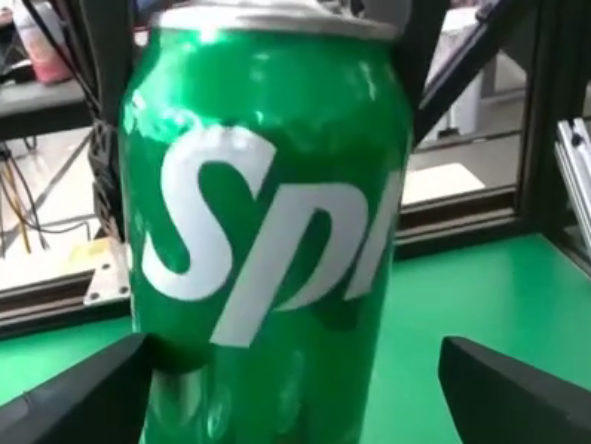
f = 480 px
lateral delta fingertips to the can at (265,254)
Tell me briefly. It's 0.3 inches to the left.
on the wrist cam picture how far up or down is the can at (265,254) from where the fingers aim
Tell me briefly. Nudge it 1.1 inches up.
